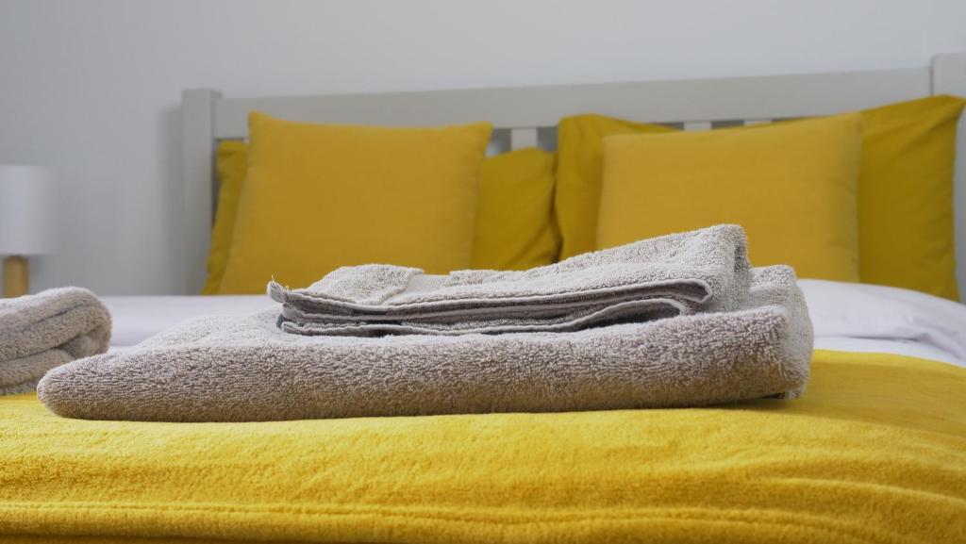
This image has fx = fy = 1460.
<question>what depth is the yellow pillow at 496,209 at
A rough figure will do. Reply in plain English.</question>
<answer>About 2.8 meters.</answer>
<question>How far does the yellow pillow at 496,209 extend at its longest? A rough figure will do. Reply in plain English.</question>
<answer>I'd guess 0.7 meters.</answer>
